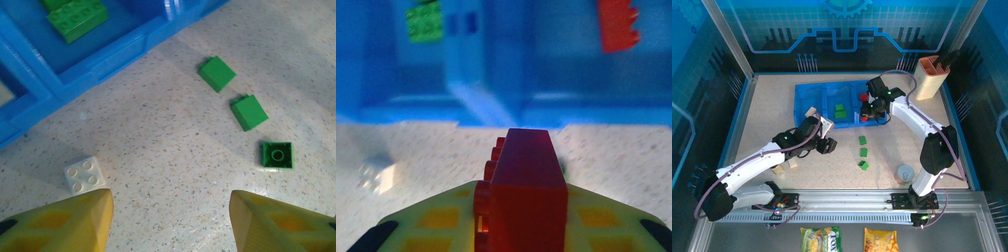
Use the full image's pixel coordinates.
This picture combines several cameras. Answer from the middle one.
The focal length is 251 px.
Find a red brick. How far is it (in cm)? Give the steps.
Location: (522, 188)
Edges: (489, 189), (567, 192)
Apparent size = √((567 - 489)² + (192 - 189)²) = 78 px
Physical size ≈ 1.9 cm
Distance from the camera = focal length · physical size / apparent size = 251 · 1.9 / 78 = 6.1 cm
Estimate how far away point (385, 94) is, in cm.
25.4
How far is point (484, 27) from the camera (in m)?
0.123
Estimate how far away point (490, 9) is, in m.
0.132
